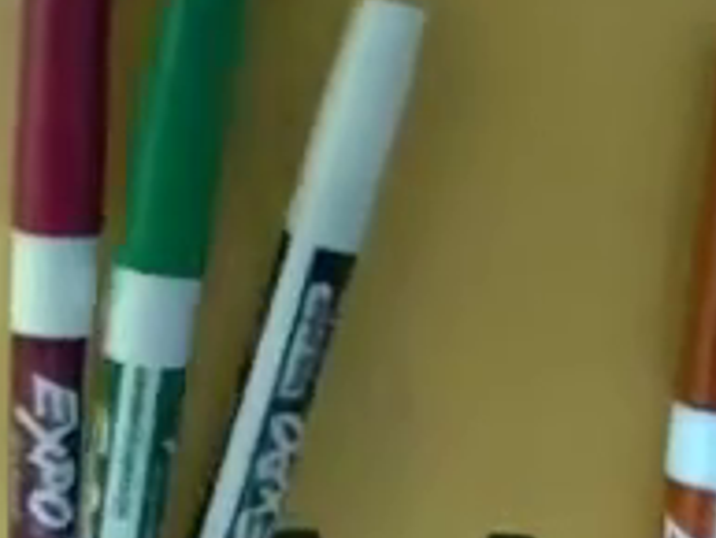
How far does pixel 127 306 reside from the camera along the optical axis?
152 mm

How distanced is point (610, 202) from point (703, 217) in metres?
0.012

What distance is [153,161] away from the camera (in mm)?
150

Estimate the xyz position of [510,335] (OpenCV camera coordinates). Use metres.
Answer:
(0.020, 0.009, 0.158)

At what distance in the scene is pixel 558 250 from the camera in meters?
0.156

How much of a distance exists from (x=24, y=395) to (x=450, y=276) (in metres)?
0.057

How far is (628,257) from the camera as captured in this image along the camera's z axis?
156mm

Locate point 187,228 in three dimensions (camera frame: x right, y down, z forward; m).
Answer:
(-0.022, -0.005, 0.151)

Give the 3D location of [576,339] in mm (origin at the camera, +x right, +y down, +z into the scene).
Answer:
(28, 9, 158)

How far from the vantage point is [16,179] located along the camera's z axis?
150mm

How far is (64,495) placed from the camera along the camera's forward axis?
156 mm

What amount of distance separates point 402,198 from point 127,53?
40 millimetres

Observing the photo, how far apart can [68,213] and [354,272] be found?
0.037 metres

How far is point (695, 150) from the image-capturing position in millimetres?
154

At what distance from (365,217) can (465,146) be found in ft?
0.051

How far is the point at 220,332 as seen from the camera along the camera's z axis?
0.161m

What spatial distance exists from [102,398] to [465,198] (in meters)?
0.054

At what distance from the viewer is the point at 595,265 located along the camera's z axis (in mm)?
156
